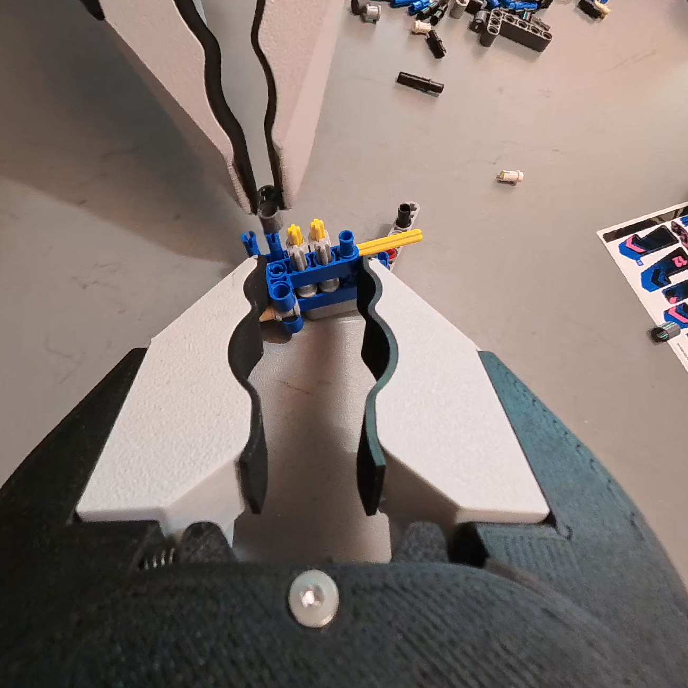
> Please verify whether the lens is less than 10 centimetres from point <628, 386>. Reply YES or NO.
NO
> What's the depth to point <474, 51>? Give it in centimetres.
23.3 centimetres
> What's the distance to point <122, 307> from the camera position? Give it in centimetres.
14.7 centimetres
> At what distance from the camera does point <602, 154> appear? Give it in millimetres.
234 millimetres
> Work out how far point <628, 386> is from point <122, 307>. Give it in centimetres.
20.8 centimetres
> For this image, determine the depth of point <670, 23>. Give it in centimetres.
29.0 centimetres
